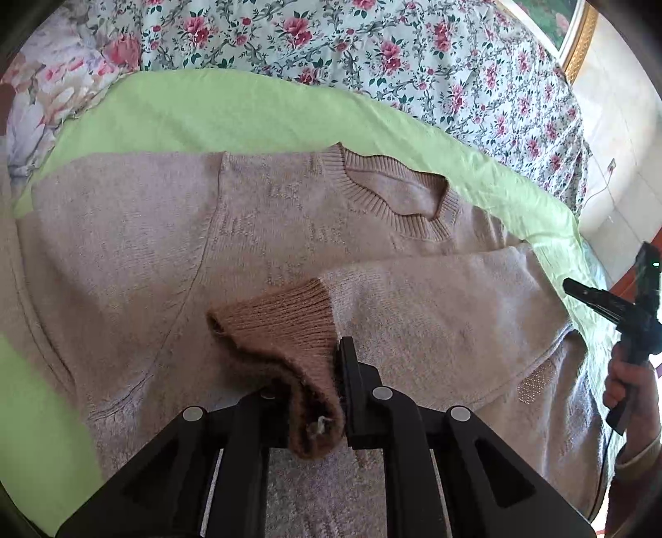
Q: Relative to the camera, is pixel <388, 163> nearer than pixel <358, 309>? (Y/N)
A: N
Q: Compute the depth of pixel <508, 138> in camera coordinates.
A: 41.0 centimetres
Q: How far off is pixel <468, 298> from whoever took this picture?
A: 20.9 centimetres
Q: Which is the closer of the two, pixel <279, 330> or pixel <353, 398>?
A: pixel <353, 398>
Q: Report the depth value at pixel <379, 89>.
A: 32.2 centimetres
